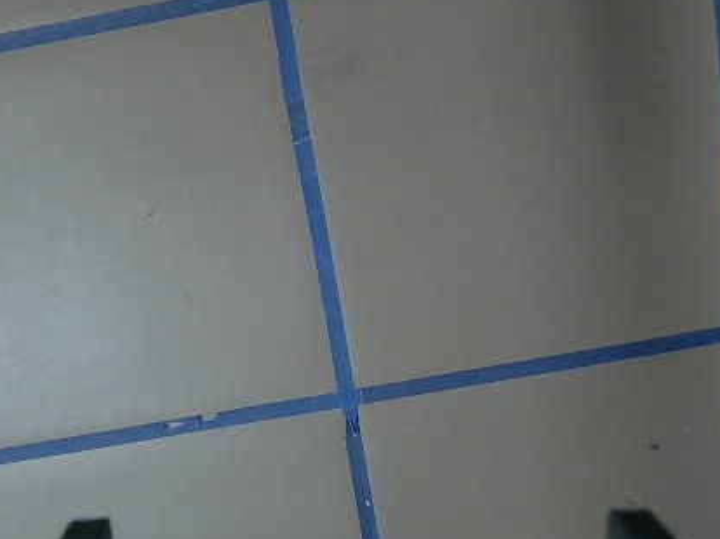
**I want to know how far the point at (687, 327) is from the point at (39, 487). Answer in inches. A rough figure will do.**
16 inches

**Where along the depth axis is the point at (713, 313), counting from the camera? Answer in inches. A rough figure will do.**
19 inches

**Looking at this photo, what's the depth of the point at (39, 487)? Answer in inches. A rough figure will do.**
19 inches

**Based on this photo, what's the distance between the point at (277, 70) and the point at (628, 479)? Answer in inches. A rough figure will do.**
13 inches

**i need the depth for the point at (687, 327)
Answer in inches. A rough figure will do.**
19 inches

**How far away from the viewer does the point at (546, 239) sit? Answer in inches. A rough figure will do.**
18 inches

